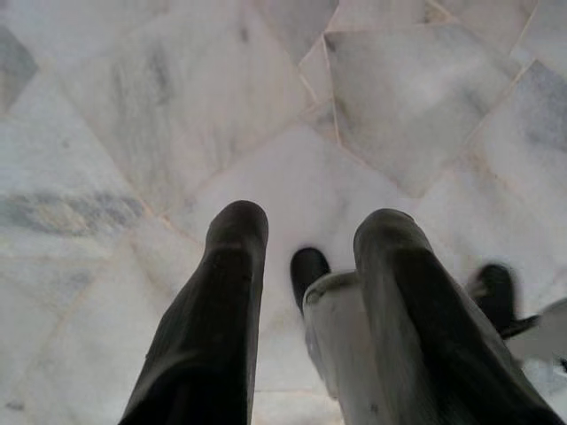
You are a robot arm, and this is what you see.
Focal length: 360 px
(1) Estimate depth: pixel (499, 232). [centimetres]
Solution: About 62.6 centimetres from the camera.
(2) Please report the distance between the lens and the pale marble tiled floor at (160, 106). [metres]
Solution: That's 0.647 metres.
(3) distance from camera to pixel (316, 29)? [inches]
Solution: I'd say 25.5 inches.
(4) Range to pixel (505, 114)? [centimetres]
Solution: Depth: 63.4 centimetres.
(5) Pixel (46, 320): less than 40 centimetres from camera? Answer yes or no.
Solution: No
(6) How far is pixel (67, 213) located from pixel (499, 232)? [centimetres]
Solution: Looks like 76.4 centimetres.
